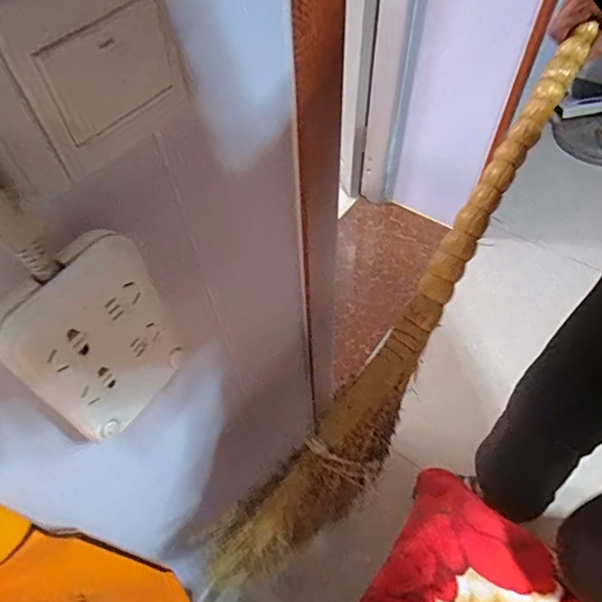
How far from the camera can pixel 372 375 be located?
0.587 meters

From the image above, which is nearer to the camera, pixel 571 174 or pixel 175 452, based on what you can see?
pixel 175 452

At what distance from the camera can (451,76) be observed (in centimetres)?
134.3

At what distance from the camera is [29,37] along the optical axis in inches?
7.74

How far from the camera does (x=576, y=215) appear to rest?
1652 mm

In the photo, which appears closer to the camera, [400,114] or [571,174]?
[400,114]

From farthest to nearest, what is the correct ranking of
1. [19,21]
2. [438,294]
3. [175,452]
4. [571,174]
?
1. [571,174]
2. [438,294]
3. [175,452]
4. [19,21]

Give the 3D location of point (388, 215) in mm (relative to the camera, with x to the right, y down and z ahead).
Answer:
(283, -279, 1571)

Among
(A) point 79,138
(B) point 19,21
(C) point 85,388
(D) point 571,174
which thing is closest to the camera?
(B) point 19,21

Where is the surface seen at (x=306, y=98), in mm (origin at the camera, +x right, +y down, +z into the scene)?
(4, -165, 389)

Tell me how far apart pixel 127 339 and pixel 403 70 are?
1231 millimetres

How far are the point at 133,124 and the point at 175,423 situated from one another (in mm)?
347

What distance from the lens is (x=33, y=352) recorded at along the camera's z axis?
226mm

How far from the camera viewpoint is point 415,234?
1525 millimetres

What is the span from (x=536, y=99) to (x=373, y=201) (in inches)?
40.28

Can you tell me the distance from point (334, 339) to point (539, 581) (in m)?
0.762

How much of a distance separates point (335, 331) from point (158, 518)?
808mm

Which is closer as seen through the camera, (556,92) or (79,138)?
(79,138)

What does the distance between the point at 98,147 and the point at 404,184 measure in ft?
4.741

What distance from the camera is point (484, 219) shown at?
23.00 inches

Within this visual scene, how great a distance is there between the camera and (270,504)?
538 mm

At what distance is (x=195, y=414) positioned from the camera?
0.536 metres

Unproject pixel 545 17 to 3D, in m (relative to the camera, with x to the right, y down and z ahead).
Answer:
(0.497, -0.579, 0.998)
